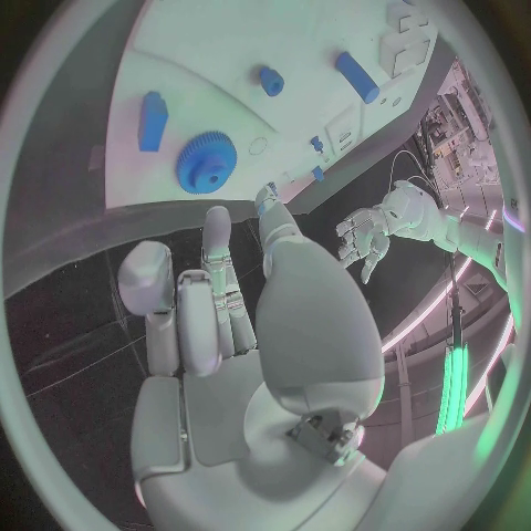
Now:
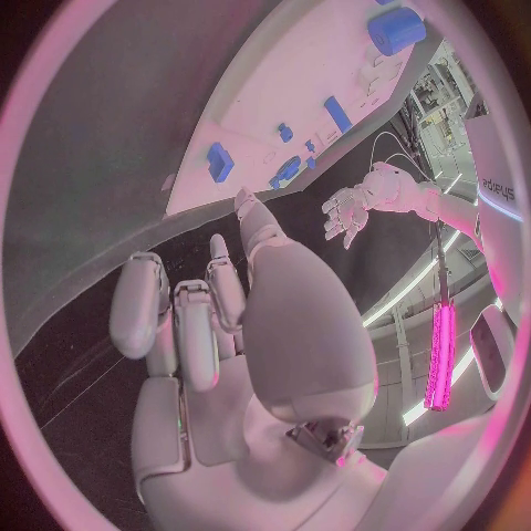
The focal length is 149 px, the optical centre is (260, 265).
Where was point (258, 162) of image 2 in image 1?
[242, 148]
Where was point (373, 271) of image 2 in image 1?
[379, 307]
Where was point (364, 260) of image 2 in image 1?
[371, 295]
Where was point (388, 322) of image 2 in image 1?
[390, 359]
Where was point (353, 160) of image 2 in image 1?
[364, 185]
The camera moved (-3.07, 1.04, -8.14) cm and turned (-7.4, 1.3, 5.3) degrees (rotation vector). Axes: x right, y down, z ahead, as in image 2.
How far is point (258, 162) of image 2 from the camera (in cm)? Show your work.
Match in image 1: (242, 148)
Lens distortion: too large to triangulate
Estimated depth ≈ 21.2 cm
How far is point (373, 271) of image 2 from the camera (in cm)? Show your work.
Match in image 1: (379, 307)
Lens distortion: too large to triangulate
Estimated depth ≈ 103.7 cm
